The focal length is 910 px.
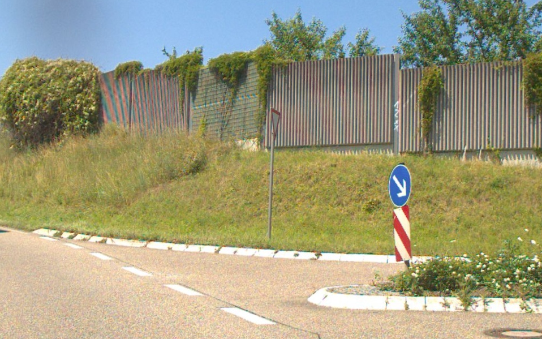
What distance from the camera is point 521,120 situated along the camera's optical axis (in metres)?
29.0

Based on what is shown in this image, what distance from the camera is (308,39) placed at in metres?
41.3

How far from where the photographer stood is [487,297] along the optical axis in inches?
475

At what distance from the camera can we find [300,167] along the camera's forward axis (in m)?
29.4

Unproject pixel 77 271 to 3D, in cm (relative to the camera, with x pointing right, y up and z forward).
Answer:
(-351, -175, 1635)

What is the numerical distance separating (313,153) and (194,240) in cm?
953

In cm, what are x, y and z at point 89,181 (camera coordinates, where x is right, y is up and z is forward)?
(-676, -41, 3365)

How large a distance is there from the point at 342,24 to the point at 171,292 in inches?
1198

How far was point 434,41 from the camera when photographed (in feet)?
102

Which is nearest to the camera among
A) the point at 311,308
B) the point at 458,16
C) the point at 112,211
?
the point at 311,308

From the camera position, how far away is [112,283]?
14.4m

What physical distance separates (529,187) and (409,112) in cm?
545

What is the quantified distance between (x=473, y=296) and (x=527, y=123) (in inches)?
704

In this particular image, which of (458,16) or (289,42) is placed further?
(289,42)

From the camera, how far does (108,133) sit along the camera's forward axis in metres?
38.7

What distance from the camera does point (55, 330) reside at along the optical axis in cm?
973

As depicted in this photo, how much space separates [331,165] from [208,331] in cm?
1943

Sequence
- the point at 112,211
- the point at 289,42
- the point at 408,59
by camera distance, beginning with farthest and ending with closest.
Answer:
the point at 289,42 → the point at 408,59 → the point at 112,211

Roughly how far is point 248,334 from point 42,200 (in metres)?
28.2

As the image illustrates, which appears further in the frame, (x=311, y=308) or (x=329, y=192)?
(x=329, y=192)

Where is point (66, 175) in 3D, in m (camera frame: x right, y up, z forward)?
(-8.24, -0.21, 36.43)

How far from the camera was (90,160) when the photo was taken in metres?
37.1

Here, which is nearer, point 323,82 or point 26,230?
point 26,230
